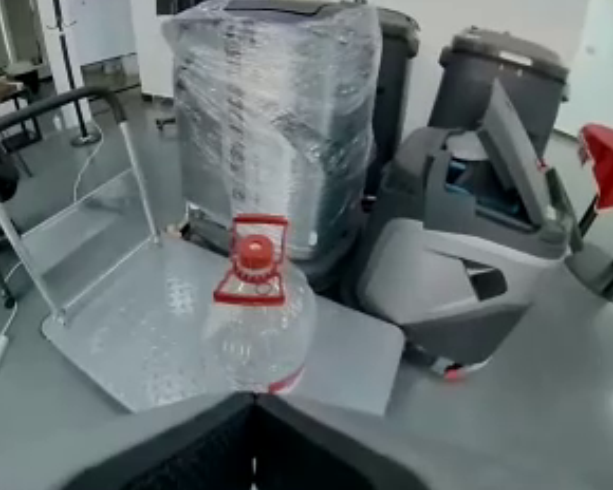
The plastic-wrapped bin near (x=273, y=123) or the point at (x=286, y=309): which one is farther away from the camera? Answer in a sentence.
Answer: The plastic-wrapped bin near (x=273, y=123), it's more distant.
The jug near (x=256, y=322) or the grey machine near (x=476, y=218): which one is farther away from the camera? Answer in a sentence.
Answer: The grey machine, it's more distant.
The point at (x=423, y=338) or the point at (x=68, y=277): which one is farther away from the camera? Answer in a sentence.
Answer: The point at (x=68, y=277), it's more distant.
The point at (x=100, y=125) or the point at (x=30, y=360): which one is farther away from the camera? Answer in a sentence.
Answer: The point at (x=100, y=125), it's more distant.
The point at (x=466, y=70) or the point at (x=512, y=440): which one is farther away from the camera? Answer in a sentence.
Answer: The point at (x=466, y=70), it's more distant.
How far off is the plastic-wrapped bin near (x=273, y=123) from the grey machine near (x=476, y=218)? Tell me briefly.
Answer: Roughly 61.3 centimeters.
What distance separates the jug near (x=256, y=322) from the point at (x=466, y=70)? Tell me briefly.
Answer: About 138.4 centimeters apart.
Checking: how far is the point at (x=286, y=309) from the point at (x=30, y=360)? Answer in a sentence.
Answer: The distance is about 113.0 centimeters.
